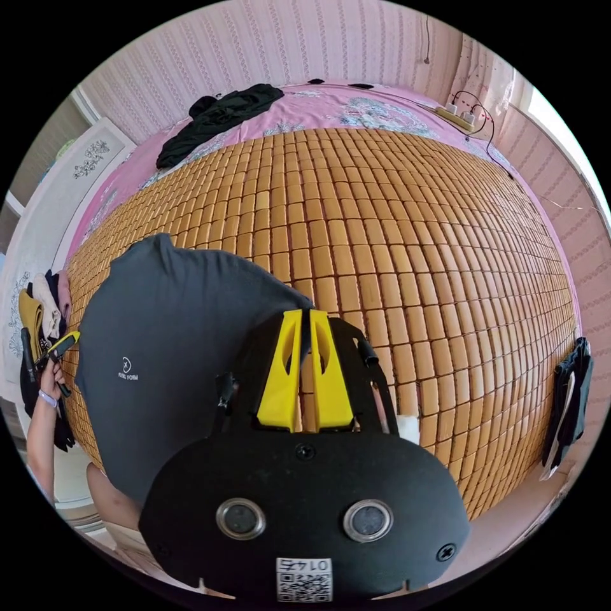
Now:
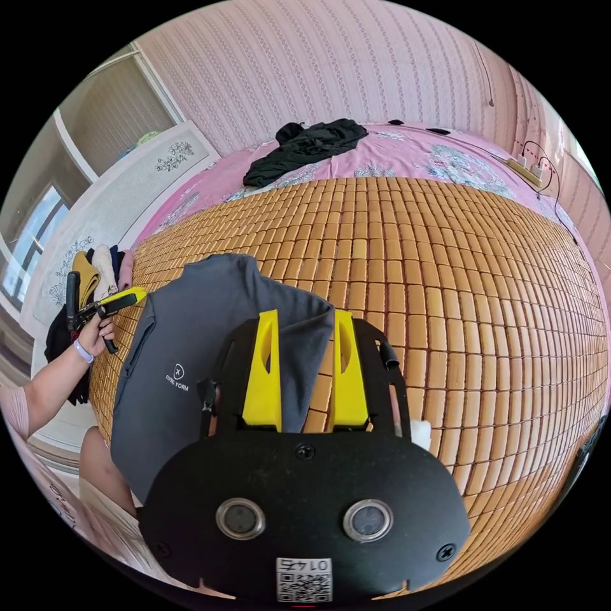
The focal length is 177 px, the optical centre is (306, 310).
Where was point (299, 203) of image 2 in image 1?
[207, 172]
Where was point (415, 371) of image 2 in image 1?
[326, 298]
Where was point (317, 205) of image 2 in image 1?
[224, 170]
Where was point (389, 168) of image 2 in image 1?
[298, 123]
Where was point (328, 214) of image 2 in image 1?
[233, 175]
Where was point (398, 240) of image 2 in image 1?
[299, 184]
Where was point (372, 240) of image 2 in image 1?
[274, 189]
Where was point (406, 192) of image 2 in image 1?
[312, 141]
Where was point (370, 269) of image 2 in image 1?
[272, 216]
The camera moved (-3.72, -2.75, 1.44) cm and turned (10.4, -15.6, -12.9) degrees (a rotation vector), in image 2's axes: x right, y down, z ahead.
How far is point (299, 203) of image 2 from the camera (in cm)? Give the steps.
Match in image 1: (207, 172)
Lens distortion: too large to triangulate
Estimated depth ≈ 30.5 cm
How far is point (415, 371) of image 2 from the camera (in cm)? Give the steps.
Match in image 1: (326, 298)
Lens distortion: too large to triangulate
Estimated depth ≈ 13.5 cm
